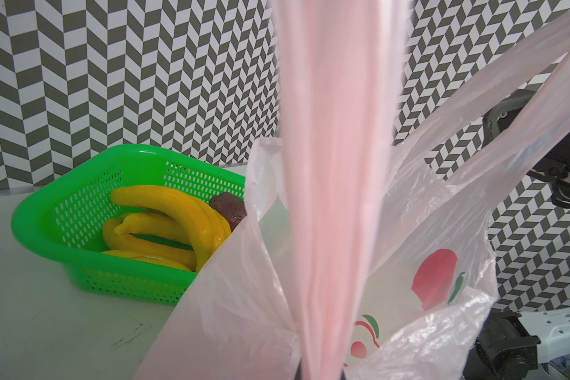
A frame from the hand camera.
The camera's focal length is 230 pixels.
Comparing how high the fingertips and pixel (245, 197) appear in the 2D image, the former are lower.
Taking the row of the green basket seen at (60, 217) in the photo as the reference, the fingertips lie below it.
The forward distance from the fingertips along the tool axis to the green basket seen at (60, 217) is 18.3 cm.
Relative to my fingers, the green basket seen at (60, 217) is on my left.
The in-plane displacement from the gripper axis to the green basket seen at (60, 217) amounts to 29.2 cm left and 3.6 cm down.
